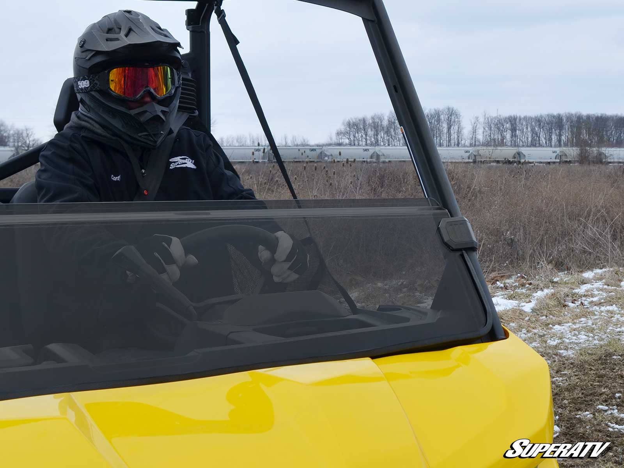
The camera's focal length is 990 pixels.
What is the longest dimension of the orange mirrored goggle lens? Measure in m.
About 0.17 meters

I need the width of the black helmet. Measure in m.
About 0.28 meters

